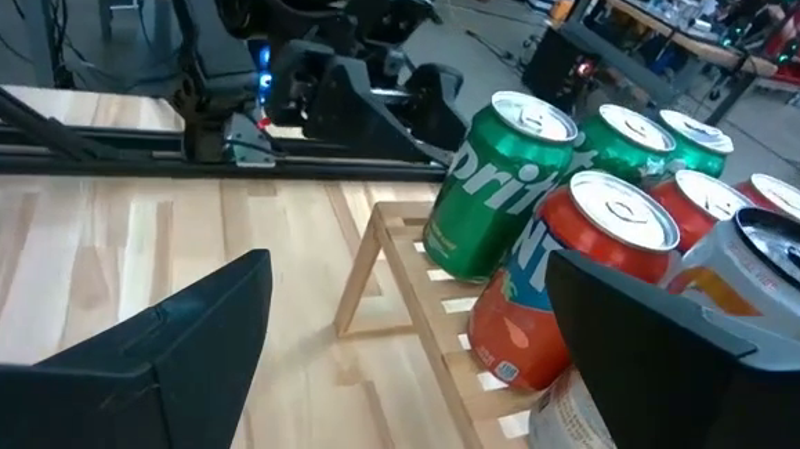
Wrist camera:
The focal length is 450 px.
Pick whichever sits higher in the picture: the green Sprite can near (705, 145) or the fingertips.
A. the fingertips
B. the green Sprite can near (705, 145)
B
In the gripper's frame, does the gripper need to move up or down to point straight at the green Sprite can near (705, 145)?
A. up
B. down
B
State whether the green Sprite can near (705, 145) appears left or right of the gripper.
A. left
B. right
B
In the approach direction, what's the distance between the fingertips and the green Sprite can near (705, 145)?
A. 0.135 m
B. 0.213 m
B
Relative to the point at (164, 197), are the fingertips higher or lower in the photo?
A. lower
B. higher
A
